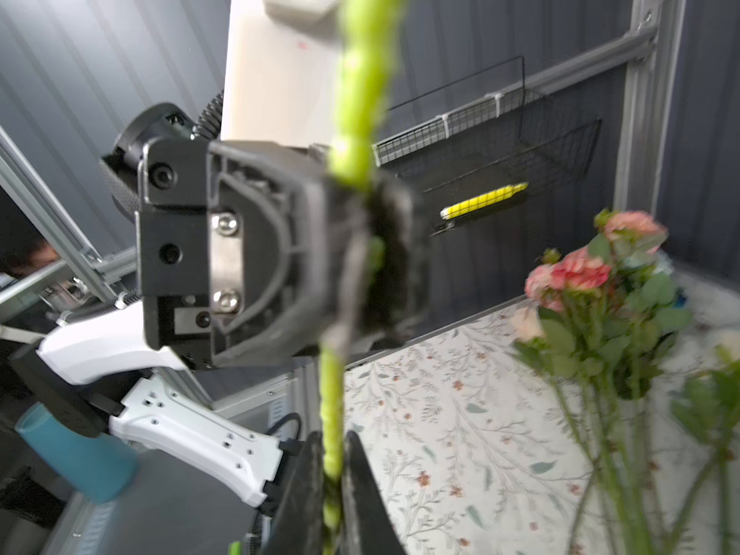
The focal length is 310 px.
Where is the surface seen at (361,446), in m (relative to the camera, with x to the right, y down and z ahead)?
(-0.003, 0.043, 0.086)

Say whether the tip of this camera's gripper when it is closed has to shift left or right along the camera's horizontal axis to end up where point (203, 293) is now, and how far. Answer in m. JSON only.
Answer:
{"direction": "left", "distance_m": 0.050}

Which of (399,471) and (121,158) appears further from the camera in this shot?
(399,471)

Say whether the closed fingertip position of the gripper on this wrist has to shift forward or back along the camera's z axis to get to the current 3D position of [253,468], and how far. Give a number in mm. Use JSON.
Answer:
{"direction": "forward", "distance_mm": 270}

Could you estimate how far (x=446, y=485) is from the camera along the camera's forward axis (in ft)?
1.511

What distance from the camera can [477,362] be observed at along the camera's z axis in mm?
605

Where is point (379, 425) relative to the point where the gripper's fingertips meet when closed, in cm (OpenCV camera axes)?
(2.5, 19.4, 46.3)

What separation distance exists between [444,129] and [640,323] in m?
0.414

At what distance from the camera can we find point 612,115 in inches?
24.74

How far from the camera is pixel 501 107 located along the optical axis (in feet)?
1.763

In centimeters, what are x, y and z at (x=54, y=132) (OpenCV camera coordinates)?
(-47.5, -20.5, 41.2)

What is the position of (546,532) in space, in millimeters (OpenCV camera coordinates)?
(204, 279, 399)

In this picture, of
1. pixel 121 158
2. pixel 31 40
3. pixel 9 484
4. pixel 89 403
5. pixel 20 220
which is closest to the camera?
pixel 121 158

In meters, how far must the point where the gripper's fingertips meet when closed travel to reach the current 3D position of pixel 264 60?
0.121

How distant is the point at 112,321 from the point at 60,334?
8.1cm

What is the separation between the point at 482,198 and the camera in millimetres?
455

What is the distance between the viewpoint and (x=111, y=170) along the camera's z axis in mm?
155

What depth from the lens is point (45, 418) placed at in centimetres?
48.3

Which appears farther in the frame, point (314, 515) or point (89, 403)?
point (89, 403)

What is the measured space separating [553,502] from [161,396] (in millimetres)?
495

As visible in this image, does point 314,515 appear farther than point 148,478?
No

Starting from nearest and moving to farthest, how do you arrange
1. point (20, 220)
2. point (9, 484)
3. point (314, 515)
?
point (314, 515)
point (20, 220)
point (9, 484)

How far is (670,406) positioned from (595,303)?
0.146 metres

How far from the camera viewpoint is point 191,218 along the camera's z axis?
102mm

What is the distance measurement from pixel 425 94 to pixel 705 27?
1.355ft

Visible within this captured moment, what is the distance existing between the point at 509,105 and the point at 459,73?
0.322ft

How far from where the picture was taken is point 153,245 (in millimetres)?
100
